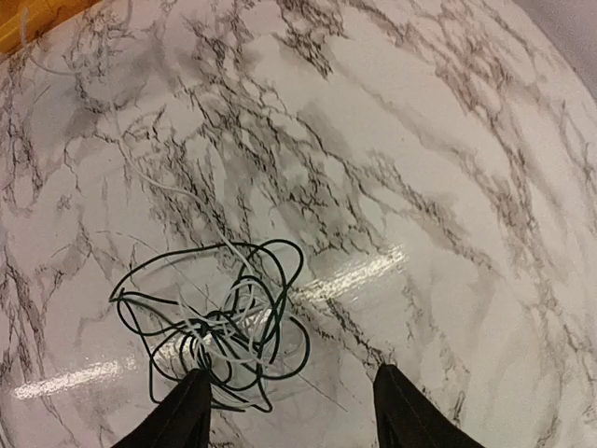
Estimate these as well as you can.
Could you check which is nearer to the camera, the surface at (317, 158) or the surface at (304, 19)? the surface at (317, 158)
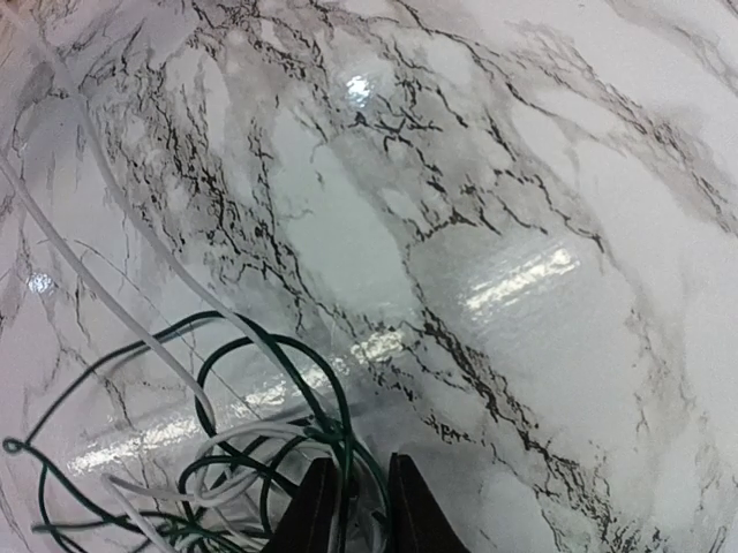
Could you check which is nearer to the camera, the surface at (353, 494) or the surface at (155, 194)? the surface at (353, 494)
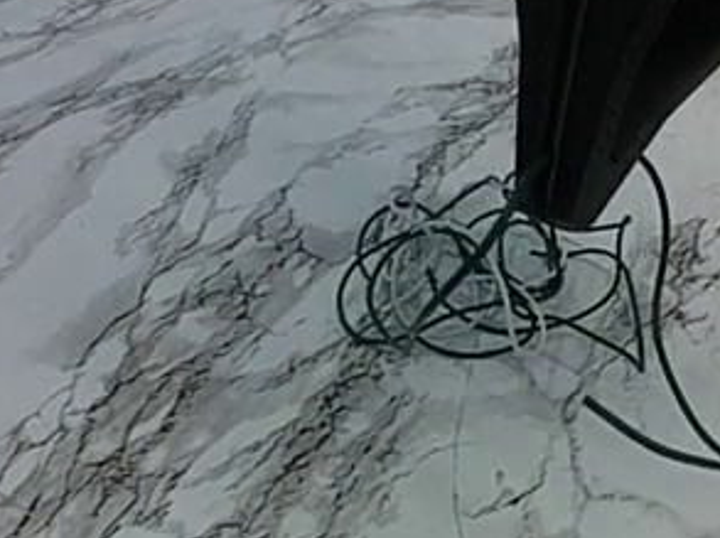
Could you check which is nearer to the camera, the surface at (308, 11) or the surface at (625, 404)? the surface at (625, 404)
